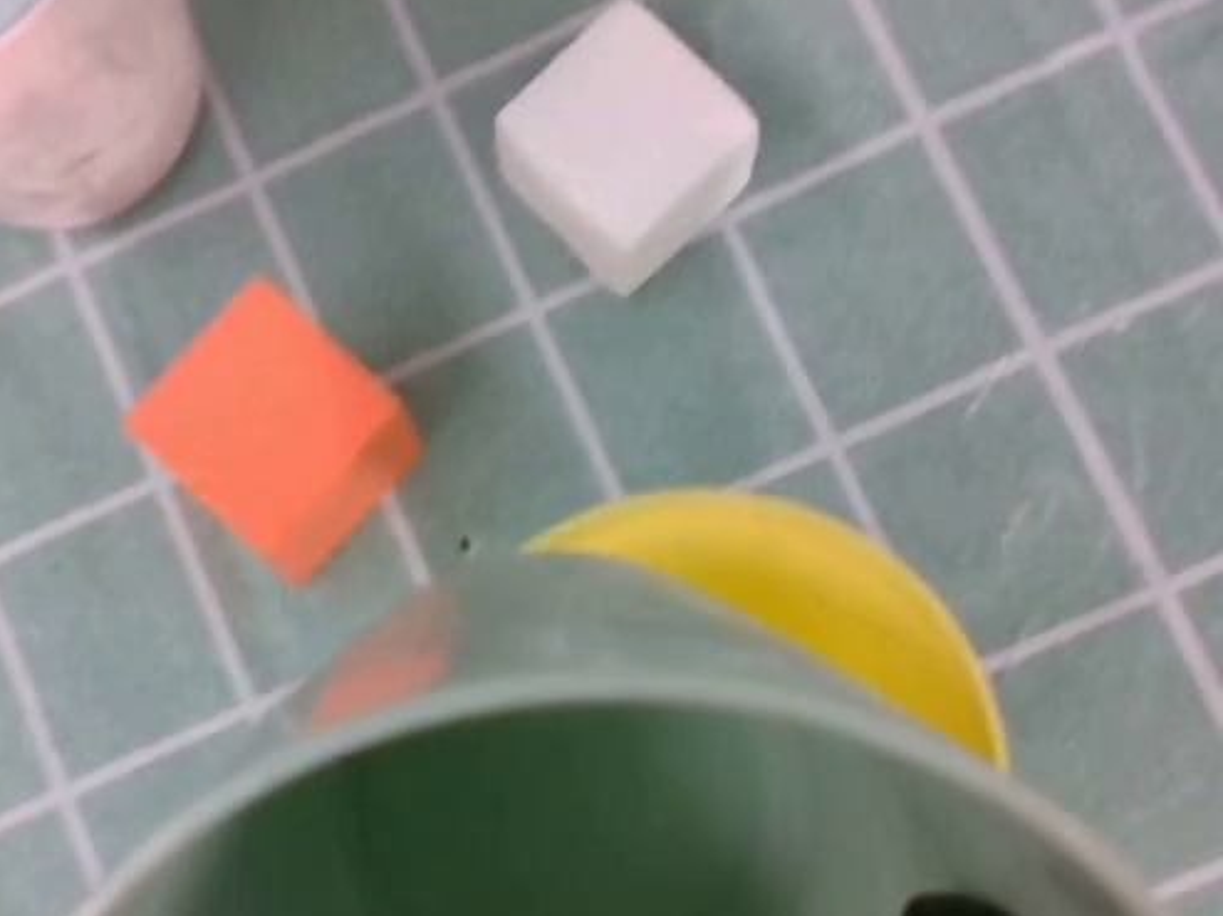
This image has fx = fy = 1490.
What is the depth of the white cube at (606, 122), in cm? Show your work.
Actual span ≈ 4.4 cm
Edges: (551, 64), (705, 226)
Apparent span = √((705 − 551)² + (226 − 64)²) = 224 px
Depth = focal length × actual span ÷ apparent span = 1490 × 4.4 ÷ 224 = 29.3 cm
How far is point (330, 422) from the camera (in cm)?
26.4
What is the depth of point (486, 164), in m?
0.307
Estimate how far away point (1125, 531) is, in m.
0.285
